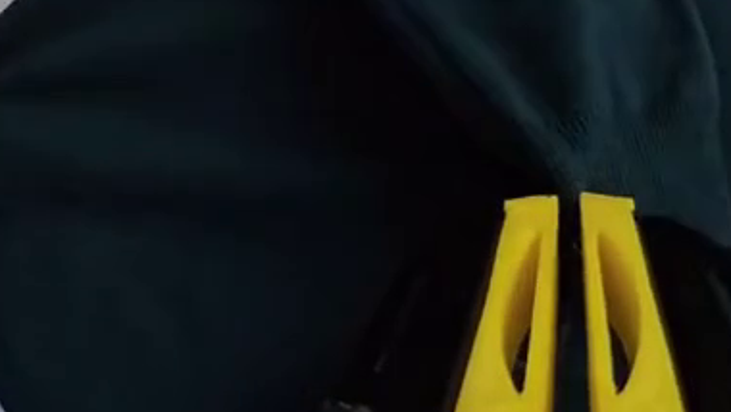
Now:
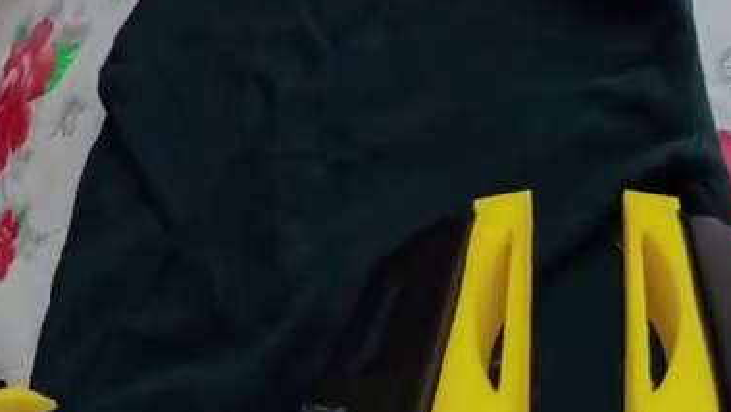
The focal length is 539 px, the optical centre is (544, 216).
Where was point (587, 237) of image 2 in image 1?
out of view
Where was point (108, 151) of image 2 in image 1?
out of view
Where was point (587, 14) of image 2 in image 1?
out of view
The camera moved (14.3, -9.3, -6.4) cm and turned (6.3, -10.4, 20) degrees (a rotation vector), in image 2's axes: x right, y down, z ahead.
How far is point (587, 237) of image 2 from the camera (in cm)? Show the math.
In image 1: out of view, so can't triangulate
Estimated depth ≈ 29.7 cm
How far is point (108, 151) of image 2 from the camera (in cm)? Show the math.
In image 1: out of view, so can't triangulate
Estimated depth ≈ 40.7 cm
